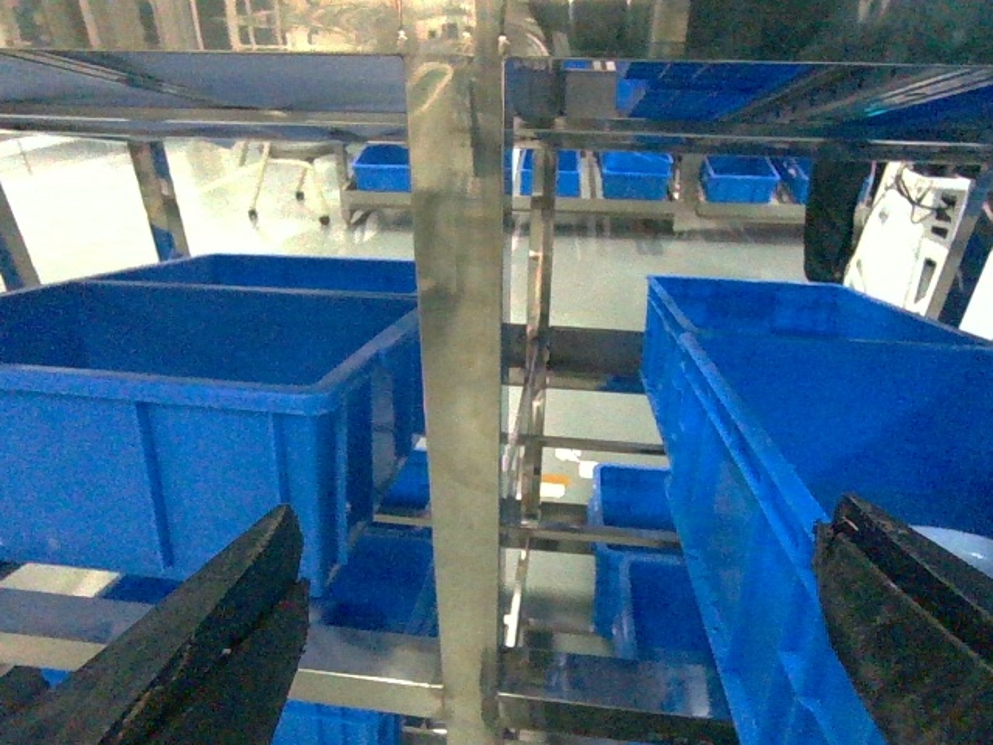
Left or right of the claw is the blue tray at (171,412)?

left

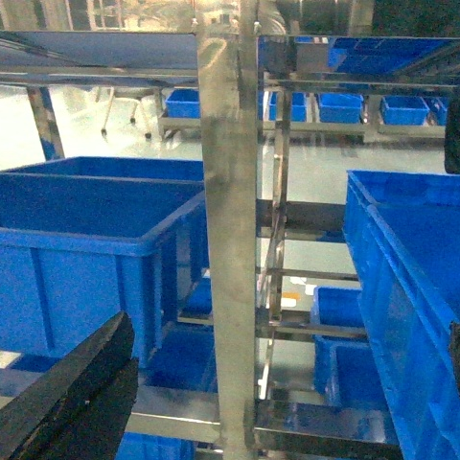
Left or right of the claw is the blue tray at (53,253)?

left

